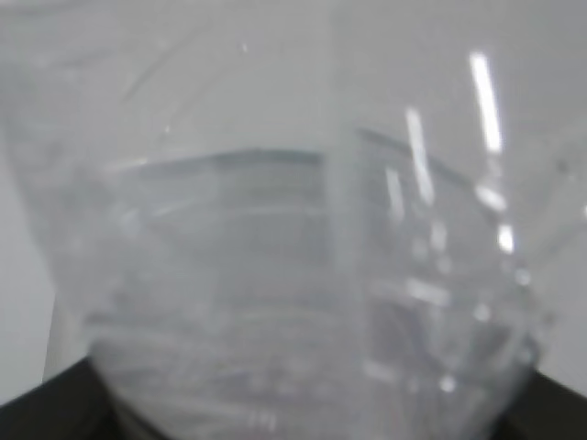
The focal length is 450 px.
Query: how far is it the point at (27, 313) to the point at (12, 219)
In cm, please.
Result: About 8.5 cm.
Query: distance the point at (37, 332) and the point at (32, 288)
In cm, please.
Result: About 4.2 cm.
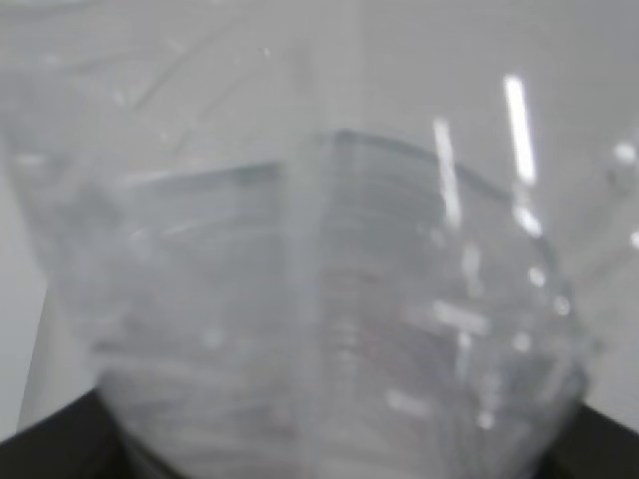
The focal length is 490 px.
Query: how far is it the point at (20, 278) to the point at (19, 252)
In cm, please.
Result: About 2.2 cm.
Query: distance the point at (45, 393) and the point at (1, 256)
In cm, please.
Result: About 13.0 cm.
